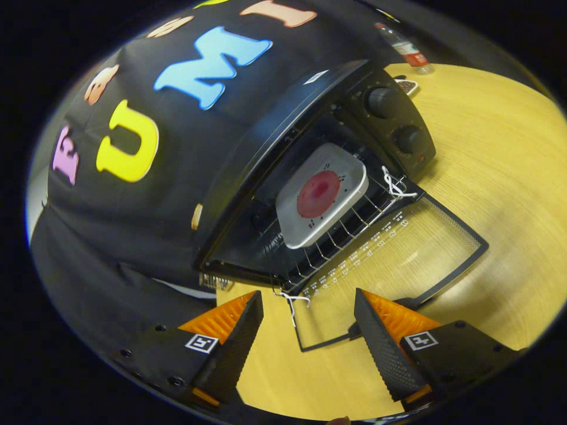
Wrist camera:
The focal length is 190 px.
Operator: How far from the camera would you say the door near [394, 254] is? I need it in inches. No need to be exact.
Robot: about 8 in
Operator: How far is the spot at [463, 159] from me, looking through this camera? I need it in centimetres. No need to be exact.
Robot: about 16 cm
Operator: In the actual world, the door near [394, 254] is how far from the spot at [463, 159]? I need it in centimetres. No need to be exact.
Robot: about 19 cm
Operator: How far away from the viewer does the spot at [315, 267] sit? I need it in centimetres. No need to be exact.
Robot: about 22 cm
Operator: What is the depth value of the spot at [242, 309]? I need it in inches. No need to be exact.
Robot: about 4 in
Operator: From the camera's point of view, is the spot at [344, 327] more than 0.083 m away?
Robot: yes
